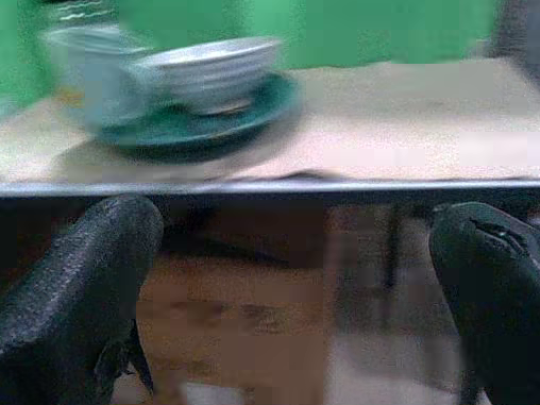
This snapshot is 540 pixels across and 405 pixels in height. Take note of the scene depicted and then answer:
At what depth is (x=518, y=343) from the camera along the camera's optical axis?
2.76 inches

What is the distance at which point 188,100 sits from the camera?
42.4 centimetres

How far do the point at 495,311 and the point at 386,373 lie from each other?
0.916 meters

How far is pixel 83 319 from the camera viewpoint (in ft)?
0.211

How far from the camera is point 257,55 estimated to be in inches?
15.93

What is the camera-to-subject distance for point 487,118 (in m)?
0.417

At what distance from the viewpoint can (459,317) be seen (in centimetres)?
8.6

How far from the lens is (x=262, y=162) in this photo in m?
0.369

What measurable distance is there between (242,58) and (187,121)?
0.084 metres

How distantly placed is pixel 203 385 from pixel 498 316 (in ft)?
2.319

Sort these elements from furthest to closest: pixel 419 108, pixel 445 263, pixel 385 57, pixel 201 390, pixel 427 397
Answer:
pixel 427 397, pixel 201 390, pixel 385 57, pixel 419 108, pixel 445 263

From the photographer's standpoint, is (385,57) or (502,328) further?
(385,57)

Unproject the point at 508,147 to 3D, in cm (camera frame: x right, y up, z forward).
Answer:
(20.1, 4.7, 36.6)

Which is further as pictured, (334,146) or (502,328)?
(334,146)

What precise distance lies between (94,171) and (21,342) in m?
0.356

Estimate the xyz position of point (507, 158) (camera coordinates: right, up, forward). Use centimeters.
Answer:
(19.0, 3.5, 34.9)

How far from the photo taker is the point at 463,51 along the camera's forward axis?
1.917ft

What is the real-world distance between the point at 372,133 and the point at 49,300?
14.79 inches

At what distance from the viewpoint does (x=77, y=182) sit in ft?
1.216

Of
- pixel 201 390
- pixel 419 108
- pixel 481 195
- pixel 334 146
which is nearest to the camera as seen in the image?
pixel 481 195

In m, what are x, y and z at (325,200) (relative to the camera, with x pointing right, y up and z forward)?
(0.043, 0.002, 0.339)

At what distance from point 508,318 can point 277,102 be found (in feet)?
1.255
